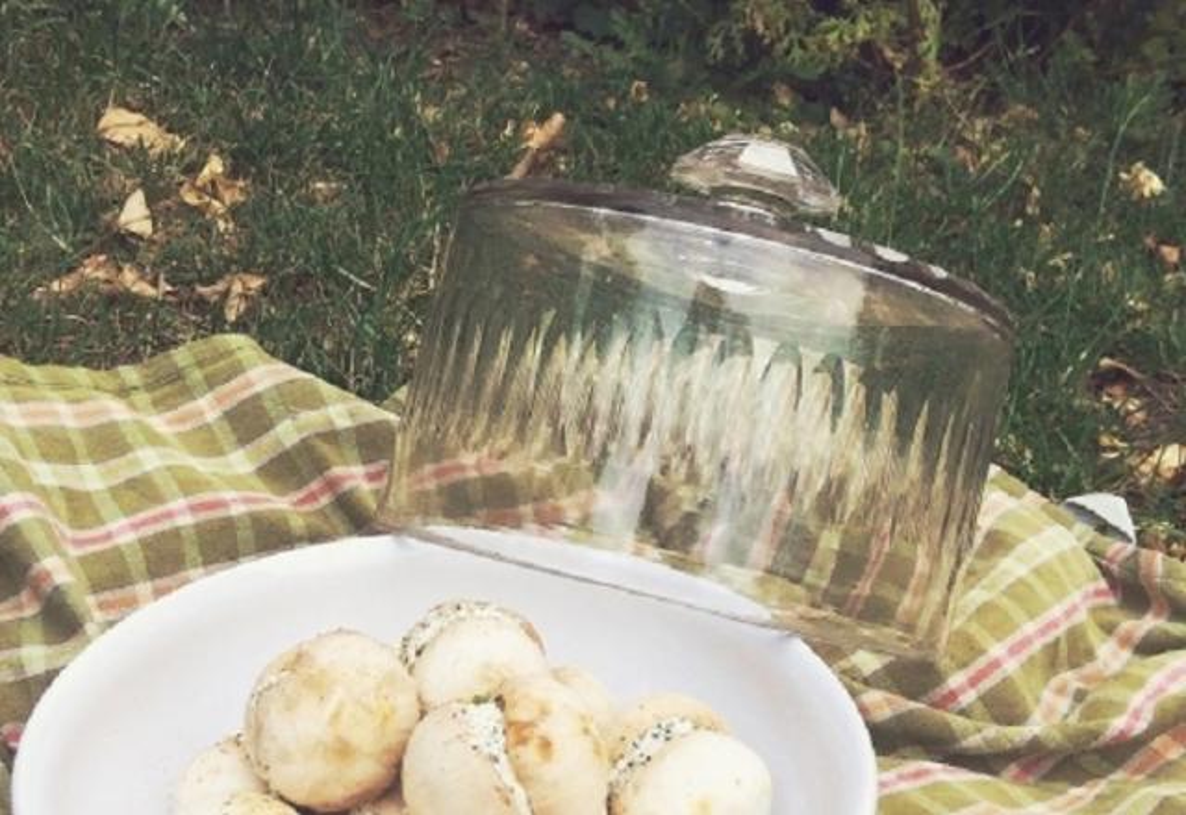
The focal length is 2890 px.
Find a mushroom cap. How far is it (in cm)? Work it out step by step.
Position in the image: (330, 721)
Endpoints: (284, 797), (380, 643)
Apparent size = sqrt((380 - 284)**2 + (797 - 643)**2) = 181 px
Real size ~ 4.7 cm
Distance = focal length * real size / apparent size = 2890 * 4.7 / 181 = 75.0 cm
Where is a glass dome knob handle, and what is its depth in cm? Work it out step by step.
Position in the image: (758, 176)
Endpoints: (677, 160), (838, 193)
Apparent size = sqrt((838 - 677)**2 + (193 - 160)**2) = 164 px
Real size ~ 5.0 cm
Distance = focal length * real size / apparent size = 2890 * 5.0 / 164 = 88.1 cm
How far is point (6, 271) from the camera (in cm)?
116.7
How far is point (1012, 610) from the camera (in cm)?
99.5
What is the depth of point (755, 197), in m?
0.87
